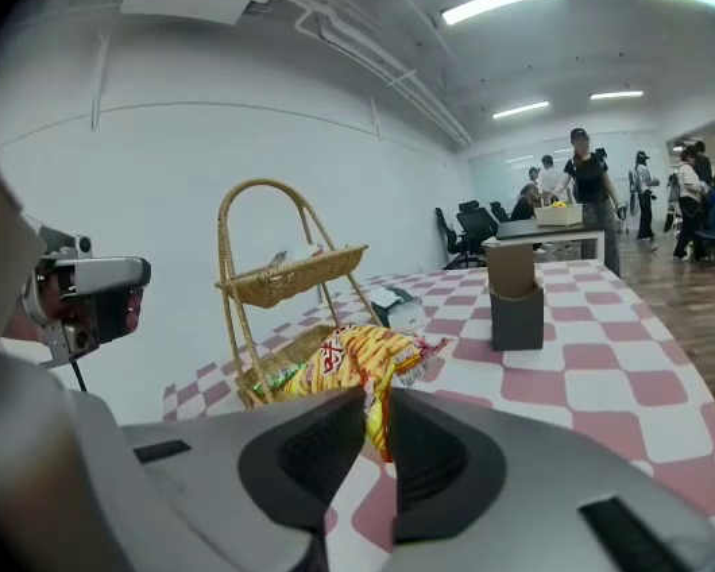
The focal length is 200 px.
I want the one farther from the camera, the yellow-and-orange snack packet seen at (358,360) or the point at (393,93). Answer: My answer is the point at (393,93).
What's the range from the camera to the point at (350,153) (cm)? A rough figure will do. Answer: 174cm from the camera.
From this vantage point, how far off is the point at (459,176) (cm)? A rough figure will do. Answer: The point at (459,176) sits about 405cm away.
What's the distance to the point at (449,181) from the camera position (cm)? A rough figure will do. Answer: Maybe 363cm.
